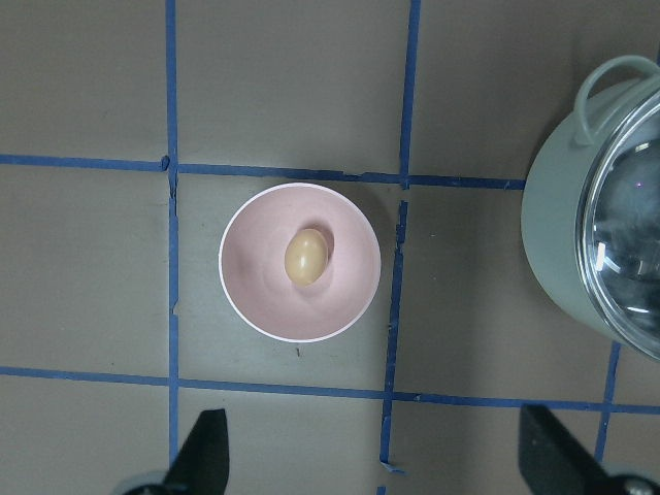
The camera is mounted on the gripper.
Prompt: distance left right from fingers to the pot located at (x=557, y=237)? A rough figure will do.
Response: 174 millimeters to the right

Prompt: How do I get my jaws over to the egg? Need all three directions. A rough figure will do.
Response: 38 millimeters to the left, then 17 millimeters up, then 311 millimeters forward

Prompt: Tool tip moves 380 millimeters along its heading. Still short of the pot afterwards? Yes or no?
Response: No

